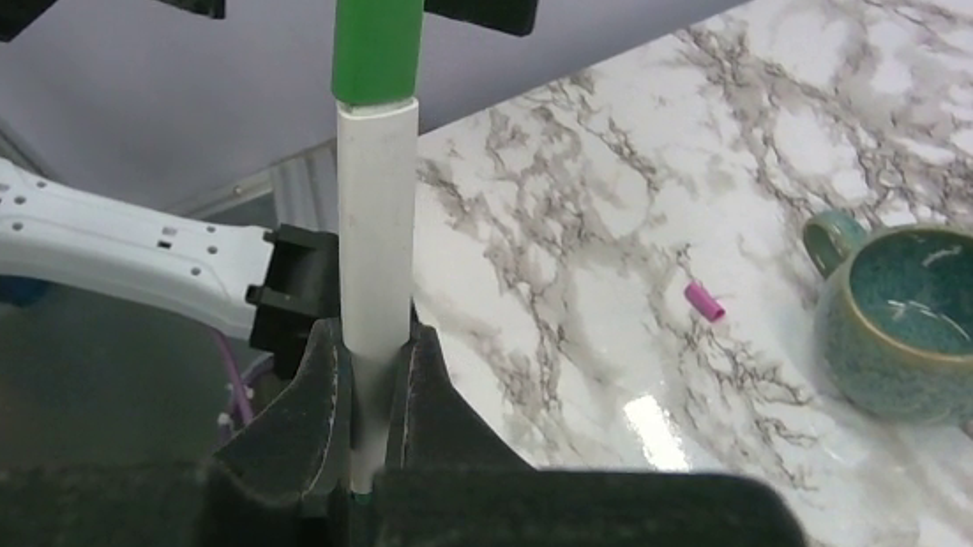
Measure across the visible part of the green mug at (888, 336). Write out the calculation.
Real span ≈ 10.9 cm
Edges: (888, 230), (888, 417)
Span in the image = 417 - 230 = 187 px
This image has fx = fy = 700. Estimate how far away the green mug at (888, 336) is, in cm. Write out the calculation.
Depth = focal length · real span / span in the image = 700 · 10.9 / 187 = 40.8 cm
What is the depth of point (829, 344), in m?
0.409
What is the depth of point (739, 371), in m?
0.467
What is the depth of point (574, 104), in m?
0.672
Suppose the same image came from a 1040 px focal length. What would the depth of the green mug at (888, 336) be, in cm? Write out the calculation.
Depth = focal length · real span / span in the image = 1040 · 10.9 / 187 = 60.6 cm
